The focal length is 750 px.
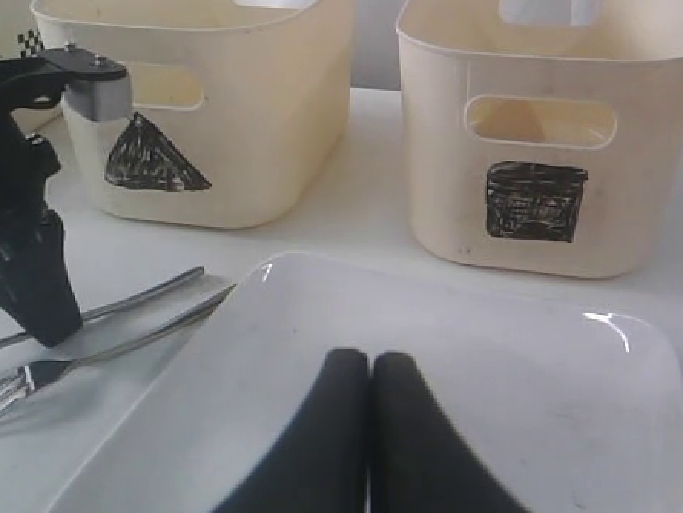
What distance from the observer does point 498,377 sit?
380 millimetres

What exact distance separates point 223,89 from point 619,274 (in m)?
0.257

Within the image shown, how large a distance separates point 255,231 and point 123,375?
5.94 inches

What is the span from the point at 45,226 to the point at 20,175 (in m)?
0.029

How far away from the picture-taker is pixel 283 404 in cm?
37.3

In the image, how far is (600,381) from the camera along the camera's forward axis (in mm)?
368

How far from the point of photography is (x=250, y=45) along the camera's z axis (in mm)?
423

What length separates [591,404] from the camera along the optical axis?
360 mm

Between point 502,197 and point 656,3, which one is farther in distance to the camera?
point 656,3

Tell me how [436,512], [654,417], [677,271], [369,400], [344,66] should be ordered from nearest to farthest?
[436,512] → [369,400] → [654,417] → [677,271] → [344,66]

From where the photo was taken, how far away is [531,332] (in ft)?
1.285

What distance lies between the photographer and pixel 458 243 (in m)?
0.454

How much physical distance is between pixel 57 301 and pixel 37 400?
49 millimetres

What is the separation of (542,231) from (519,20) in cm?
28.0

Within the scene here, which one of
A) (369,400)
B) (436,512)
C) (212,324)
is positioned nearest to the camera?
(436,512)

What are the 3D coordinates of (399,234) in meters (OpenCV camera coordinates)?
(0.039, -0.015, 0.504)

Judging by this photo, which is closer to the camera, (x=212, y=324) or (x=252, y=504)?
(x=252, y=504)

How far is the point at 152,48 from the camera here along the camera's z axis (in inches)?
16.75

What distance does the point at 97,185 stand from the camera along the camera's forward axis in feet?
1.698

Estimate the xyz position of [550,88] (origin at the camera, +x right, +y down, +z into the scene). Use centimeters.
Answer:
(10.3, -8.3, 36.4)

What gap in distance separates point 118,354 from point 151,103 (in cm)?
17.1

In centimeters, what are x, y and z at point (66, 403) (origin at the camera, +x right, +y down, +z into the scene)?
(-13.4, 7.1, 38.5)

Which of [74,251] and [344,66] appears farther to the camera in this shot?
[344,66]
